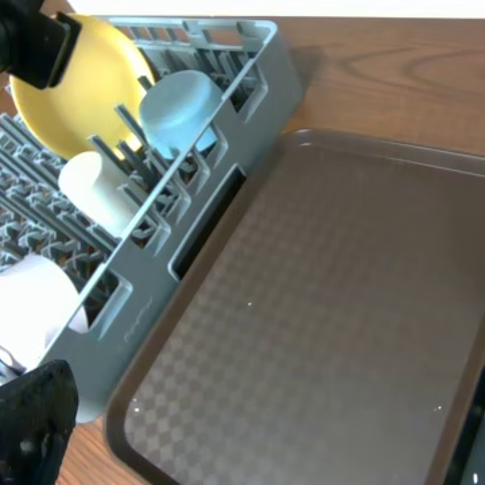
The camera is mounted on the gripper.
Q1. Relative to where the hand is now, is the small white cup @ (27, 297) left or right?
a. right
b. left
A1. b.

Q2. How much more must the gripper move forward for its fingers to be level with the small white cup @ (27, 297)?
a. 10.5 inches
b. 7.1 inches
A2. a.

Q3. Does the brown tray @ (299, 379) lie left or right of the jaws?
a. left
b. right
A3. b.

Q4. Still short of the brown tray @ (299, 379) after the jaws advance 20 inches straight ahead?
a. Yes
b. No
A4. b.

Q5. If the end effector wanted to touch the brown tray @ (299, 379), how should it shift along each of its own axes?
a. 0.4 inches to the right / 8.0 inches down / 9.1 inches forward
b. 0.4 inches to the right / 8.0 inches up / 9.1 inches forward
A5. a.

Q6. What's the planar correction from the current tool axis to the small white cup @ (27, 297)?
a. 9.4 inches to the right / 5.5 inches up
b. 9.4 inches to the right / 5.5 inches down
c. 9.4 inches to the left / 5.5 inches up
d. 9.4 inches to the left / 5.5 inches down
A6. d.

